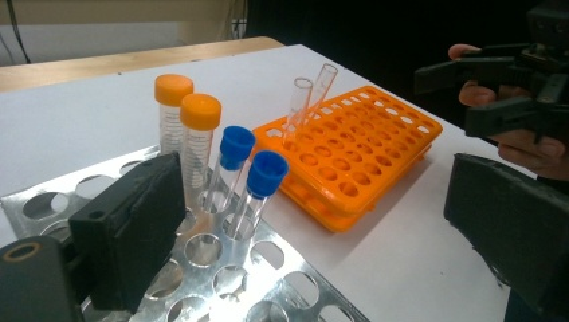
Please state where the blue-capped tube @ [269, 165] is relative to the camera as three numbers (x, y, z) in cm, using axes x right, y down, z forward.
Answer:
(-0.7, 0.2, 13.2)
